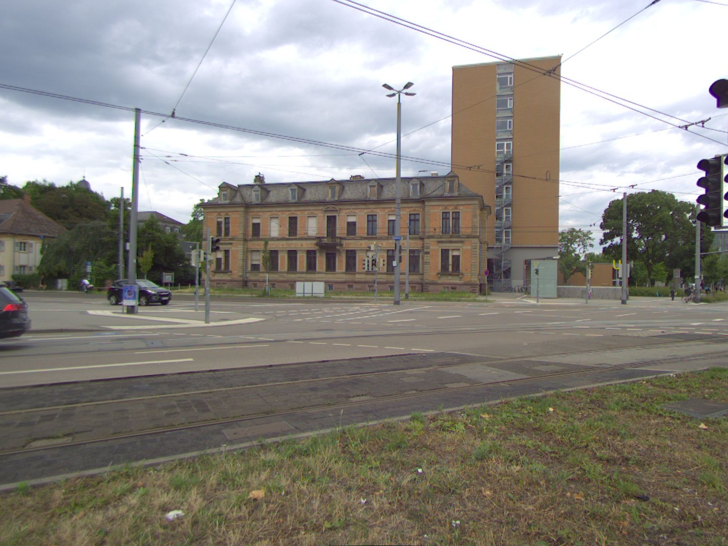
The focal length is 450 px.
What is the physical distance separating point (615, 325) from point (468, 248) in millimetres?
34513

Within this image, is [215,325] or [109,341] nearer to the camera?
[109,341]

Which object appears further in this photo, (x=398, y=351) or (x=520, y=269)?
(x=520, y=269)

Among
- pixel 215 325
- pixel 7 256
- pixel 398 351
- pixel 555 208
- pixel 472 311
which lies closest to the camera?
pixel 398 351

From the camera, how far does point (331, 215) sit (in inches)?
2213

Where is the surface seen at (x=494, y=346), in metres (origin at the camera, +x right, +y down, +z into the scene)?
(2.91, 1.59, 9.85)

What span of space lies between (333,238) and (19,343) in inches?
1756

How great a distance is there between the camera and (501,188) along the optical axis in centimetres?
7578

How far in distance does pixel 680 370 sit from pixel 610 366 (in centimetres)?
119

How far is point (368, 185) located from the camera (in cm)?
5457

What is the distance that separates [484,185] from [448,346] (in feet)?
232

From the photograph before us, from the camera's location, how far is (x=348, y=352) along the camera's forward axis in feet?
30.5

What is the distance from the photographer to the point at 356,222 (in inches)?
2153

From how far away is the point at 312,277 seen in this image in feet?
184

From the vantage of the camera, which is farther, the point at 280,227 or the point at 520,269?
the point at 520,269

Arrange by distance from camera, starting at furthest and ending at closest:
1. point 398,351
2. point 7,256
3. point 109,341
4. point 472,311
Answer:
point 7,256
point 472,311
point 109,341
point 398,351

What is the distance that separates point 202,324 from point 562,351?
11.6 metres

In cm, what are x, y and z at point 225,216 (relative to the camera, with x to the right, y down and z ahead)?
(-1799, -711, 5942)

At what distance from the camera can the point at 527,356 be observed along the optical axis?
8.91 metres

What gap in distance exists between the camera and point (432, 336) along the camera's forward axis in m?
12.0

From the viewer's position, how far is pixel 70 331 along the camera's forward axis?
13035mm

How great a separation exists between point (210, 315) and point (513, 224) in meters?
65.0

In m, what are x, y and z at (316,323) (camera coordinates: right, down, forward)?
(-1.69, 1.72, 16.04)
